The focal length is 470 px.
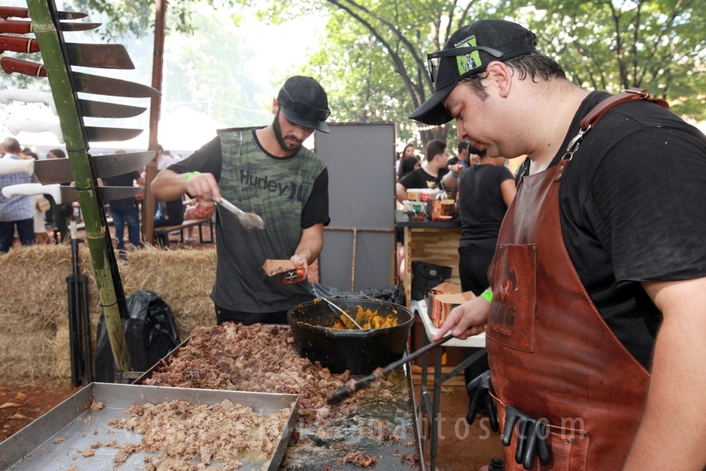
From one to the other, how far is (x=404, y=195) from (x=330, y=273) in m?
1.55

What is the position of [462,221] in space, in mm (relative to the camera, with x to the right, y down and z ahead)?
(1010, -127, 4359)

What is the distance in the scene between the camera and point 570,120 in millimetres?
1232

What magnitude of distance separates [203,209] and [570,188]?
5.54 m

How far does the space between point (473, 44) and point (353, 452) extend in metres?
1.25

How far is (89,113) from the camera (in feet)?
6.63

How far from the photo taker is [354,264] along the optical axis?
635 centimetres

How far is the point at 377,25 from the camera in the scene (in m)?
11.7

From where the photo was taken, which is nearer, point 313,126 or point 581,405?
point 581,405

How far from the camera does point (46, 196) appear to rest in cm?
856

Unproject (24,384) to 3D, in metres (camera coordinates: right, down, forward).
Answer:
(-3.29, 1.49, 4.73)

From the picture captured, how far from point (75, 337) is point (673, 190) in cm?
478

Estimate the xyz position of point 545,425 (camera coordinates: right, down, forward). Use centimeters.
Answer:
(50, 49, 122)

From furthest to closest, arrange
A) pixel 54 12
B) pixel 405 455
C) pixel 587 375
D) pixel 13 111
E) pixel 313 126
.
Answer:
pixel 13 111 → pixel 313 126 → pixel 54 12 → pixel 405 455 → pixel 587 375

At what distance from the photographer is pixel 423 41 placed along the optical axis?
12.2m

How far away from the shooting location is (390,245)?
21.1 feet

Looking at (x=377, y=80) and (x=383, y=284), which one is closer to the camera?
(x=383, y=284)

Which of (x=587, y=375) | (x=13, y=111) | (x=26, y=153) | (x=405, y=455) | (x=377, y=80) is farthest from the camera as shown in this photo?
(x=377, y=80)

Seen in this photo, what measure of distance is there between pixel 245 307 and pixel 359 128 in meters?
4.03

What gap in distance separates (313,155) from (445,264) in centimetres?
311

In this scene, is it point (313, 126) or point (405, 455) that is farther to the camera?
point (313, 126)

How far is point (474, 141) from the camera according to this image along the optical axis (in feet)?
4.63

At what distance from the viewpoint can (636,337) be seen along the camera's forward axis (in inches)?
41.5
